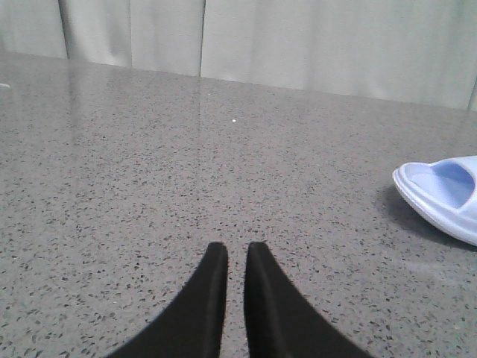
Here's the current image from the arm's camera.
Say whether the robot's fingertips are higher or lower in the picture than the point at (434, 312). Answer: Higher.
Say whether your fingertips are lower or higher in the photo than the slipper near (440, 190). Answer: Lower.
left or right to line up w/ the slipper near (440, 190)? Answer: Right.
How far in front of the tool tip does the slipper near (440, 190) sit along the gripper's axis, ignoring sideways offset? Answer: 0.170 m.
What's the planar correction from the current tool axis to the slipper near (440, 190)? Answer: 0.163 m right / 0.051 m down.
